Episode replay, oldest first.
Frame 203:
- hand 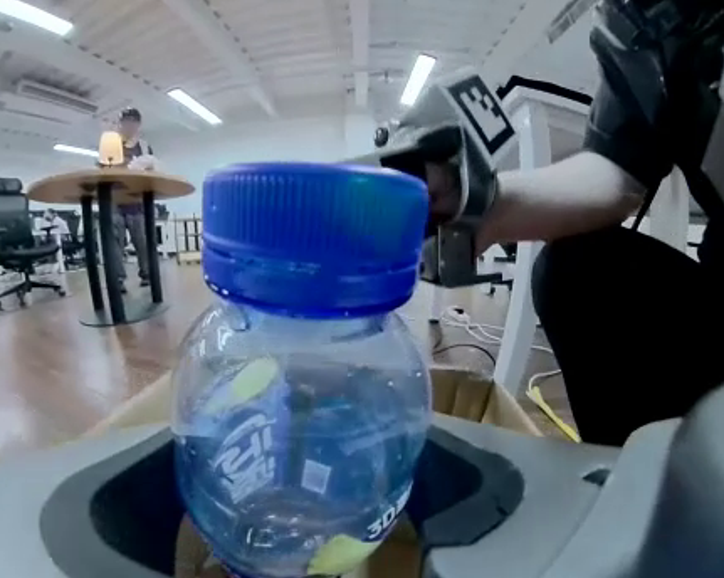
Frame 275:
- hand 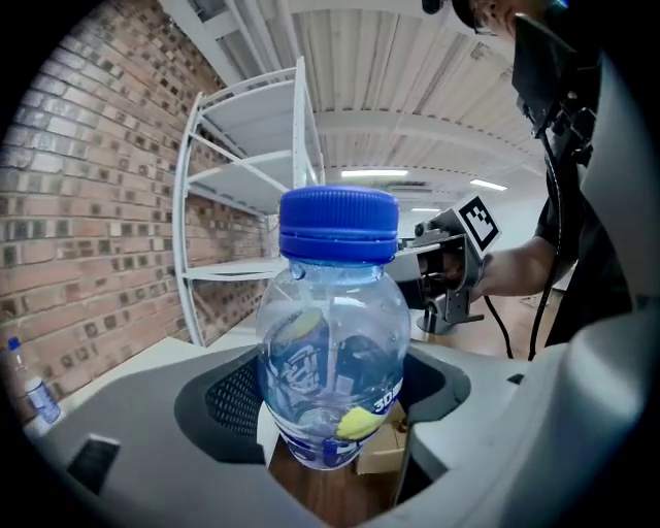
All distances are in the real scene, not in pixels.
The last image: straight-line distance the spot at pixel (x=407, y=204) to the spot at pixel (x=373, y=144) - 321.2 centimeters
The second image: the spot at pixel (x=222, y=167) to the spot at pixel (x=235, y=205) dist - 47.9 centimeters
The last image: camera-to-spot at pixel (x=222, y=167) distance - 52.1 centimeters
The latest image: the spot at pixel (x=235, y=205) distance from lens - 95.5 centimeters
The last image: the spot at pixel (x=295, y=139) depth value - 44.9 centimeters
